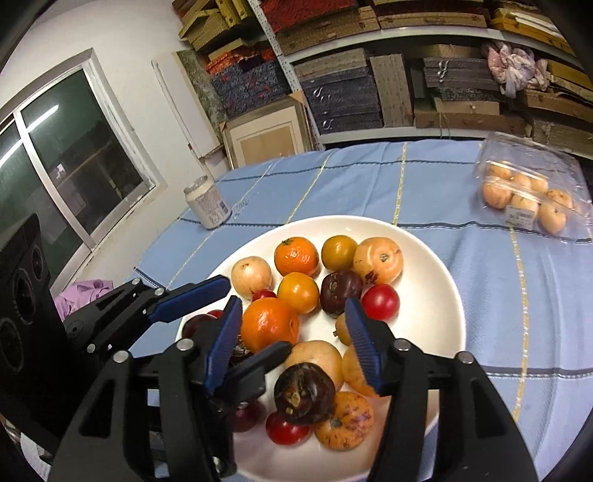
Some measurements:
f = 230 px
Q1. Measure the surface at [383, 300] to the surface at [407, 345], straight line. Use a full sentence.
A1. The segment joining the surface at [383, 300] and the surface at [407, 345] has a length of 89 mm.

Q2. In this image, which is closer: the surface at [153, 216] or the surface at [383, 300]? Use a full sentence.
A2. Between the surface at [153, 216] and the surface at [383, 300], the one closer to the camera is the surface at [383, 300].

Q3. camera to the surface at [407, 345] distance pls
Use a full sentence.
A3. As far as I can tell, the surface at [407, 345] is 72 mm from the camera.

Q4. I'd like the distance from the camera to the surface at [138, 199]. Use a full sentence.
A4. Measured from the camera, the surface at [138, 199] is 1153 mm away.

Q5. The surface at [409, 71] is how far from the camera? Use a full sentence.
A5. Measured from the camera, the surface at [409, 71] is 817 mm away.

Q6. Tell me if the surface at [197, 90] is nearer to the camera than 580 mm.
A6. Nope.

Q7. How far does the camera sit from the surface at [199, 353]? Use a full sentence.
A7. Relative to the camera, the surface at [199, 353] sits at a depth of 74 mm.

